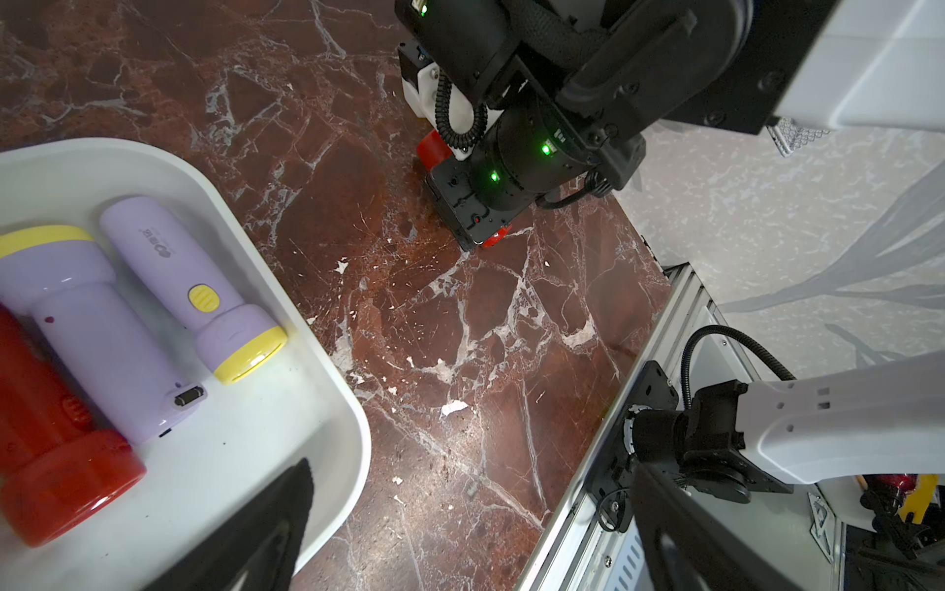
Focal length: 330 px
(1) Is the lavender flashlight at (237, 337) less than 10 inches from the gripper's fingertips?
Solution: Yep.
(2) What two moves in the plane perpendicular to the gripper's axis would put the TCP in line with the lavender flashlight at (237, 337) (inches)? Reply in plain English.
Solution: Go 5.7 inches to the left and 1.1 inches down.
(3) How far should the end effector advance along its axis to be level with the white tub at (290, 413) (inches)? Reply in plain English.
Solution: 4.8 inches.
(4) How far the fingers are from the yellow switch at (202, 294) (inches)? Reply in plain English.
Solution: approx 8.1 inches
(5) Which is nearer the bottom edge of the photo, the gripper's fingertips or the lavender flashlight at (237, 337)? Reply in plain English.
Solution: The gripper's fingertips are nearer the bottom of the photo than the lavender flashlight at (237, 337).
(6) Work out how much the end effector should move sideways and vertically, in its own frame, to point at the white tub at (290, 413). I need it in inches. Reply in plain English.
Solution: To line the gripper up with the white tub at (290, 413) in its own frame, it should move 5.3 inches to the left and 3.9 inches down.
